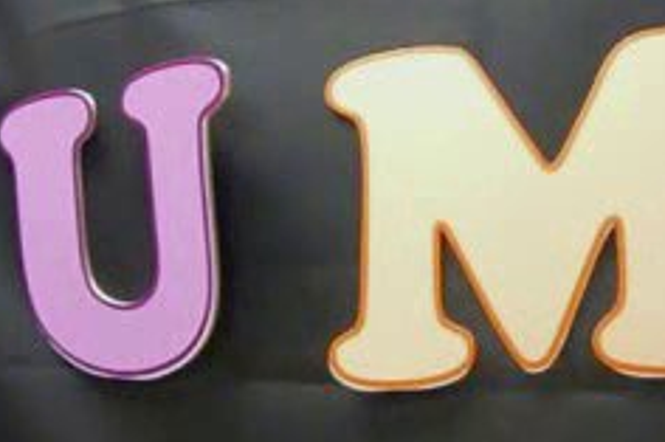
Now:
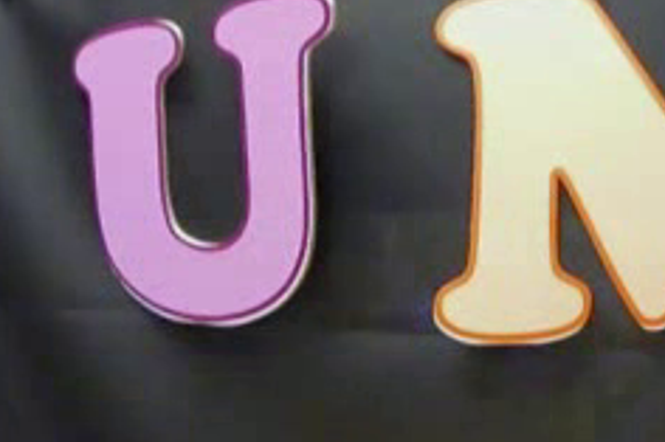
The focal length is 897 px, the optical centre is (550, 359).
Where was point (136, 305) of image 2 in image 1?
[62, 361]
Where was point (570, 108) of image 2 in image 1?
[450, 163]
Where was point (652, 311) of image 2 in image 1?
[532, 354]
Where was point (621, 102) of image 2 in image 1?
[498, 156]
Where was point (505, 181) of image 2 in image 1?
[391, 235]
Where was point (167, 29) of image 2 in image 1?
[80, 98]
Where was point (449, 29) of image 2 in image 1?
[338, 91]
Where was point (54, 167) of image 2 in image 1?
out of view
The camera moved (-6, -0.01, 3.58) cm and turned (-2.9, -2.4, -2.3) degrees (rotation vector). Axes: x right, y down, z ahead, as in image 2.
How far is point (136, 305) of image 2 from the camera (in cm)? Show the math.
Match in image 1: (62, 361)
Lens distortion: too large to triangulate
Estimated depth ≈ 76.2 cm
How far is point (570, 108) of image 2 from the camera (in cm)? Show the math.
Match in image 1: (450, 163)
Lens distortion: too large to triangulate
Estimated depth ≈ 67.3 cm
